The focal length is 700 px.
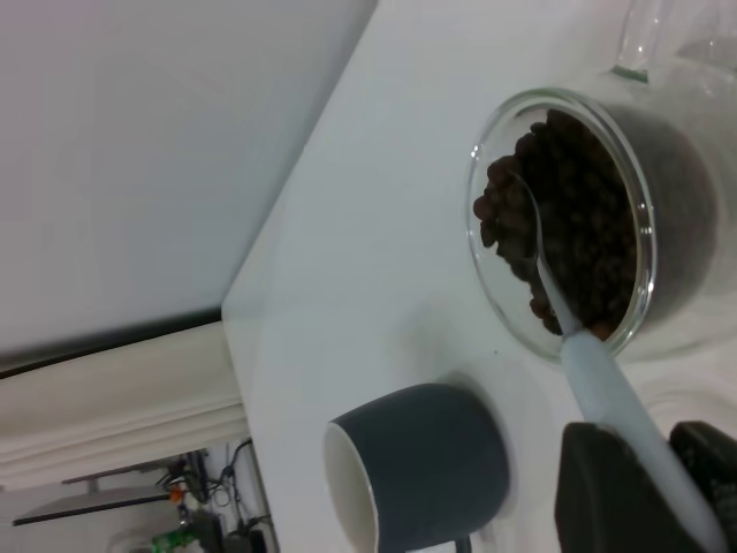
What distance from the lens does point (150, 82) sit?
1.618 feet

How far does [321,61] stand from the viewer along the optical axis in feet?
1.708

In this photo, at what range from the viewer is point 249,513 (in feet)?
4.877

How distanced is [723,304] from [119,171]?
486 mm

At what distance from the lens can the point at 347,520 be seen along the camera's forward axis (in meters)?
0.417

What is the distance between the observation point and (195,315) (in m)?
1.010

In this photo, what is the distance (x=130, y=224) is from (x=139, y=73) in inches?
9.28

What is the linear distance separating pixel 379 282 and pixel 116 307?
0.501m

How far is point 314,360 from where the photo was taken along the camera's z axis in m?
0.679

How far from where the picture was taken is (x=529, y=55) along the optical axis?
1.068ft

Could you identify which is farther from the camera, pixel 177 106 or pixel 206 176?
pixel 206 176

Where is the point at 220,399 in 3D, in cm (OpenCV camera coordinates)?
(-19.9, 16.3, 98.5)

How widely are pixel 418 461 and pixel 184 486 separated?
2.042 m

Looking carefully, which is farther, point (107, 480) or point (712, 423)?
point (107, 480)

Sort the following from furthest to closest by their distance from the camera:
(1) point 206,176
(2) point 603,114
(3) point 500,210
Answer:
(1) point 206,176
(3) point 500,210
(2) point 603,114

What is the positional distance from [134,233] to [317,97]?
262 mm

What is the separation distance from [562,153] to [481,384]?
0.734ft

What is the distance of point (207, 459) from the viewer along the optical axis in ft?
6.009

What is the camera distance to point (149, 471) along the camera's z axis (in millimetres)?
2195

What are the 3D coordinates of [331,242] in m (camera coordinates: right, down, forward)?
(-0.026, -0.034, 0.587)

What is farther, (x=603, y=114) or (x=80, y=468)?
(x=80, y=468)

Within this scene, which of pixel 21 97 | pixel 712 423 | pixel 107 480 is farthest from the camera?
pixel 107 480

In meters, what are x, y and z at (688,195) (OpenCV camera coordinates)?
(0.089, -0.024, 0.194)
